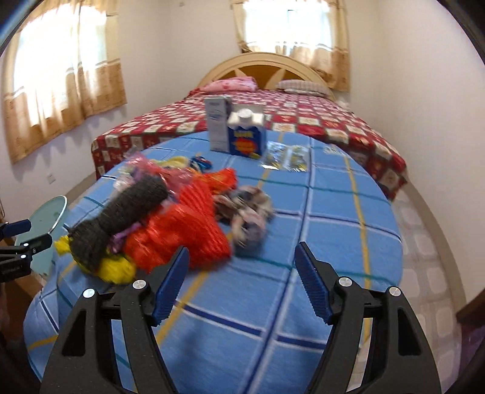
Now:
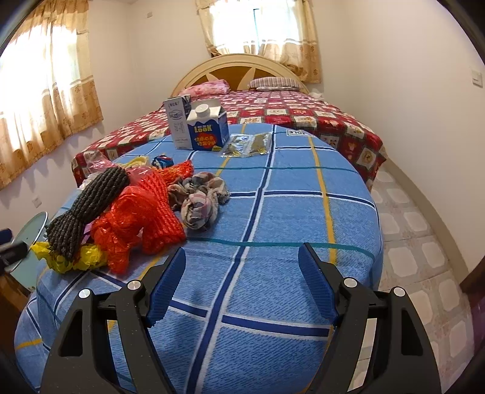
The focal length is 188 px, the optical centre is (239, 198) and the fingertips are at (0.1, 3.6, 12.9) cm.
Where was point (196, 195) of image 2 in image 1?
[249, 213]
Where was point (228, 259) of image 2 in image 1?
[279, 281]
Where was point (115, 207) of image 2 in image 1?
[159, 224]
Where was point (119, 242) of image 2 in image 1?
[163, 261]
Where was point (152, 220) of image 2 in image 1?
[199, 238]
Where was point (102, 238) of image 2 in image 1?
[144, 257]
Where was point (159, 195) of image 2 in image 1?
[205, 208]
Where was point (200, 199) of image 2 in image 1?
[254, 219]
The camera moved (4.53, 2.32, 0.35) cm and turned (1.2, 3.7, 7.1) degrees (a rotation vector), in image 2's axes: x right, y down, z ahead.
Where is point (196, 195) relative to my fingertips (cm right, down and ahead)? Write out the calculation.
Same point in image 1: (249, 213)
Lens distortion: small
Without the rotation = (249, 213) rotated by (-1.2, -3.7, -7.1) degrees = (239, 216)
Shift in x = 239 - 196 = 43 px
Pixels from centre = 239 - 239 = 0 px
Depth = (focal length * move right - pixels from centre * move ahead) / shift = (188 * 4.53 - 0 * 0.35) / 43 = (851.64 - 0) / 43 = 851.64 / 43 = 19.8 cm
Right of the camera ≈ -4.7 cm
Down from the camera ≈ -0.4 cm
Offset = (right, down, depth) - fingertips = (-4.7, -0.4, 19.8) - (0.1, 3.6, 12.9) = (-4.8, -4.0, 6.9) cm
If I closed now, would that point be between the fingertips? no
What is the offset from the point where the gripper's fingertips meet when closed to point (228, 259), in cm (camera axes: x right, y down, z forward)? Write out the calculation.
Same point in image 1: (279, 281)
Lens distortion: too large to triangulate
Estimated depth ≈ 15.6 cm
Right of the camera ≈ -1.0 cm
Down from the camera ≈ 5.3 cm
Offset = (right, down, depth) - fingertips = (-1.0, 5.3, 15.6) - (0.1, 3.6, 12.9) = (-1.1, 1.7, 2.7) cm
If I closed now, would that point be between the fingertips? no
